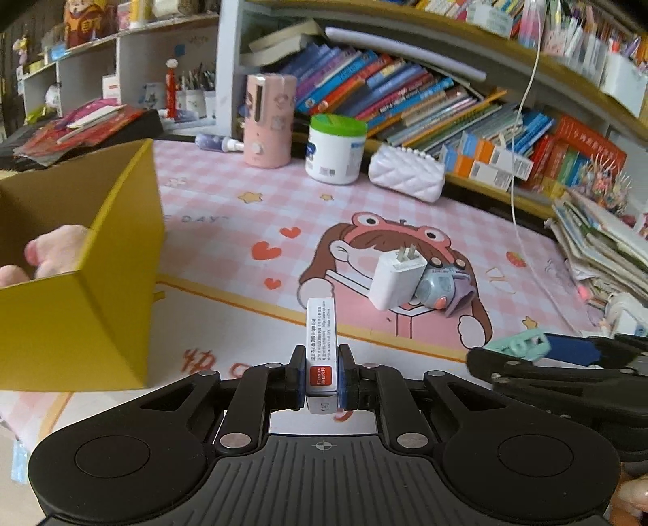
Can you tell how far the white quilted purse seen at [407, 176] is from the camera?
45.4 cm.
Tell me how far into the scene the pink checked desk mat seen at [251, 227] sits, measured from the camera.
36.0 cm.
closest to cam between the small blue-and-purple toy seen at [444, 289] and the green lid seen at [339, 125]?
The small blue-and-purple toy.
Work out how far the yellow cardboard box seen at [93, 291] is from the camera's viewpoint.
12.6 cm.
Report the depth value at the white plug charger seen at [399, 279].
26.6 cm.
